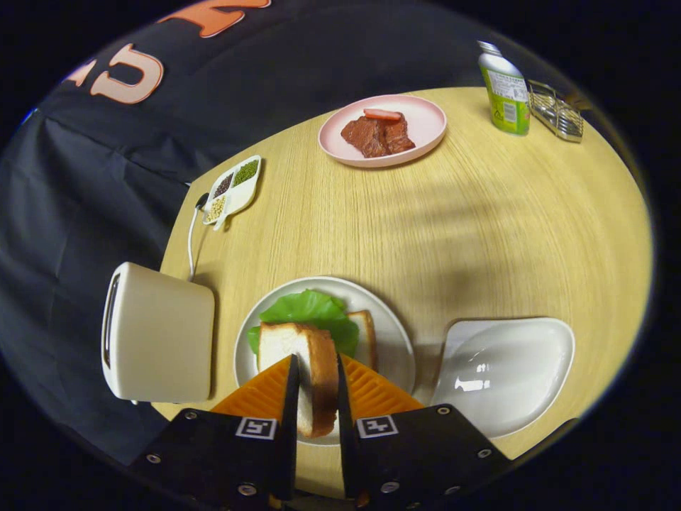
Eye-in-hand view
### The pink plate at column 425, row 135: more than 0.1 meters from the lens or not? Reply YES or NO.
YES

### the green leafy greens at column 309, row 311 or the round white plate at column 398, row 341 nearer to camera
The round white plate

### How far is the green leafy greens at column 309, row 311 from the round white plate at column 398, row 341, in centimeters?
About 9.3 centimeters

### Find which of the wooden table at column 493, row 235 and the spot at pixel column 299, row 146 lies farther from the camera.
The spot at pixel column 299, row 146

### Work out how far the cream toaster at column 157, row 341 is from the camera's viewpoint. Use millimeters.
About 207 millimeters

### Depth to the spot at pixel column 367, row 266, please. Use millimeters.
About 255 millimeters

